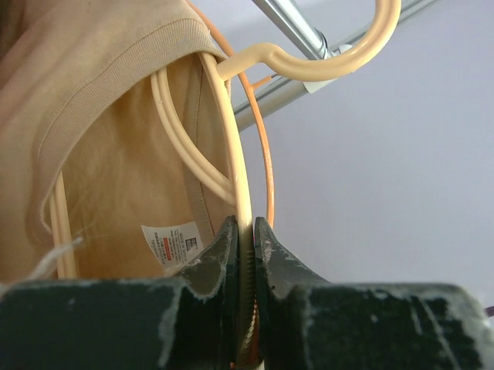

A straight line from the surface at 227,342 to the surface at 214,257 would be 0.026 meters long.
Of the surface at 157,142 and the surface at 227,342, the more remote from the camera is the surface at 157,142.
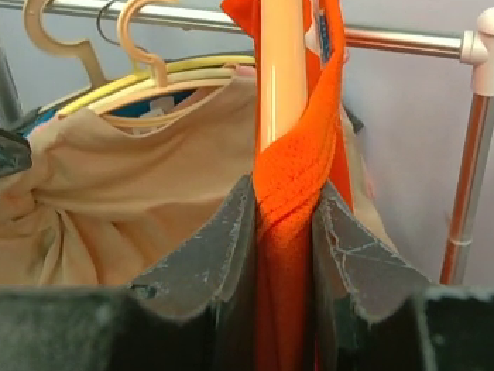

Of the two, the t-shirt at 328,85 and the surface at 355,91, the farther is the surface at 355,91.
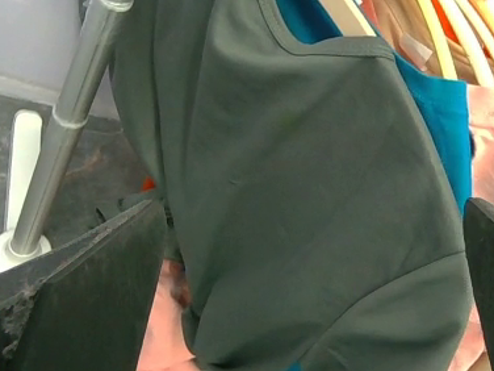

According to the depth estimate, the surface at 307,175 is 0.319 meters from the camera.
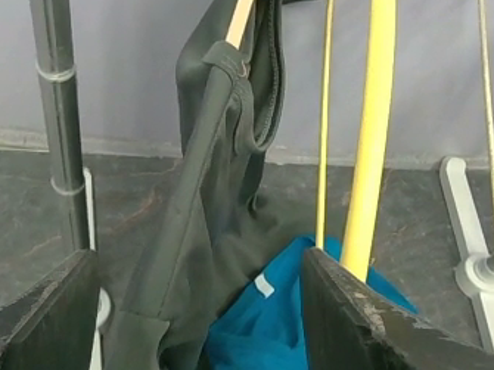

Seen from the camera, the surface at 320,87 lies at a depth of 0.710 meters.
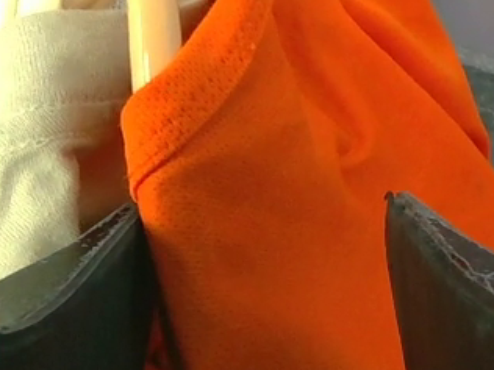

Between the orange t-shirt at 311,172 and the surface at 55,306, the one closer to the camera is the surface at 55,306.
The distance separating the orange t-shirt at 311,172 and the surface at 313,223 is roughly 0.013 meters.
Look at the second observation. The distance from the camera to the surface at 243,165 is 0.575 meters.
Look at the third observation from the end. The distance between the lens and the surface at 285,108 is 0.317 meters.
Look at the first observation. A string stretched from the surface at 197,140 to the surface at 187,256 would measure 0.064 meters.
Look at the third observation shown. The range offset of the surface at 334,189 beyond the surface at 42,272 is 0.199 meters.
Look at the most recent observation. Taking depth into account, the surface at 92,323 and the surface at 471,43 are 0.562 meters apart.
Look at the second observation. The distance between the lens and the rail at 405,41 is 0.395 meters.
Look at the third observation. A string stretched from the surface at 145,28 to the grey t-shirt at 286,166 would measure 0.200 meters.
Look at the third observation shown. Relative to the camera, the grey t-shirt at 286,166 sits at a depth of 0.333 meters.
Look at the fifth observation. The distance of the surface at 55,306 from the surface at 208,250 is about 0.047 meters.
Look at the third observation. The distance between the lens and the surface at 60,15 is 0.599 meters.
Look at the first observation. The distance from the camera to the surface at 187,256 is 0.166 meters.
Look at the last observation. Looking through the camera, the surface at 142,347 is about 0.131 meters away.
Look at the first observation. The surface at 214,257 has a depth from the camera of 0.096 meters.
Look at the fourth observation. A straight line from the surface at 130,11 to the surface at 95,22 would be 0.042 meters long.
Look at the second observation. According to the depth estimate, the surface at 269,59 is 0.130 meters from the camera.
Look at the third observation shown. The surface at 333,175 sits 0.301 meters from the camera.
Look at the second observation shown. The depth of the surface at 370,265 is 0.086 meters.
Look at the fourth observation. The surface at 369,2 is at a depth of 0.612 meters.
